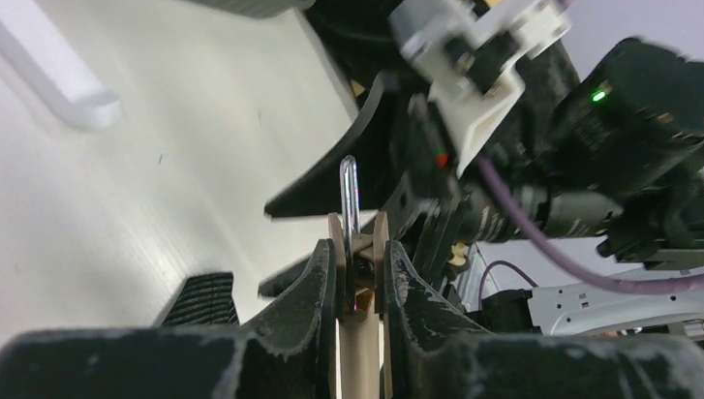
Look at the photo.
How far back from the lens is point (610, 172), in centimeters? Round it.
I'd estimate 20 cm.
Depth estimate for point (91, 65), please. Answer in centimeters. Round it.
About 31 cm.
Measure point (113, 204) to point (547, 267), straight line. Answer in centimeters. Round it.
Best guess: 82 cm.
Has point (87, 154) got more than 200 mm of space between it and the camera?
yes
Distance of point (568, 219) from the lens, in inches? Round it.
Roughly 9 in.
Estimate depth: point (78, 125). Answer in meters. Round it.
It's roughly 0.28 m from the lens.
